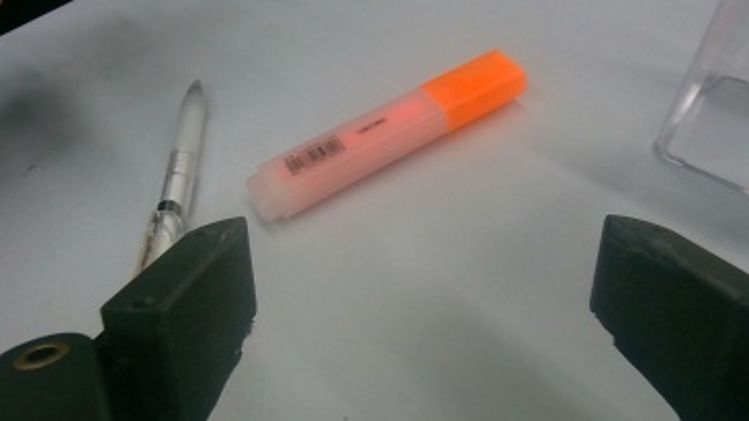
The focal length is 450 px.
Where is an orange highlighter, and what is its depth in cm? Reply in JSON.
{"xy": [310, 172], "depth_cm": 16.8}
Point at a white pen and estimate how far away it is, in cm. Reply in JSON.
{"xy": [164, 229], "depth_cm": 16.7}
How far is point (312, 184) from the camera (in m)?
0.169
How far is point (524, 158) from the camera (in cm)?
17.6
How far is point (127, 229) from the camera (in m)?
0.183
